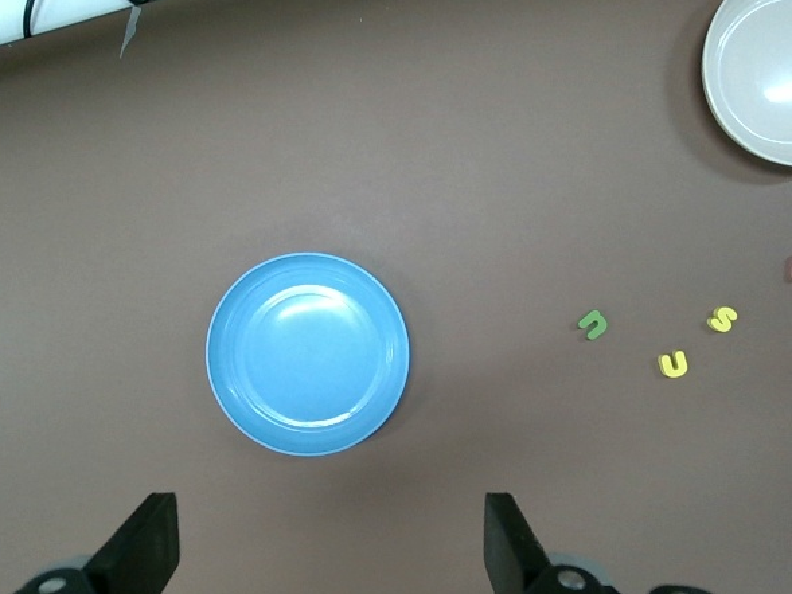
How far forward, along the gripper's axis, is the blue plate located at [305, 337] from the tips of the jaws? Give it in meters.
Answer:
0.358 m
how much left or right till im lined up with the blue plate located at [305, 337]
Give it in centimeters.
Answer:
5.0 cm to the left
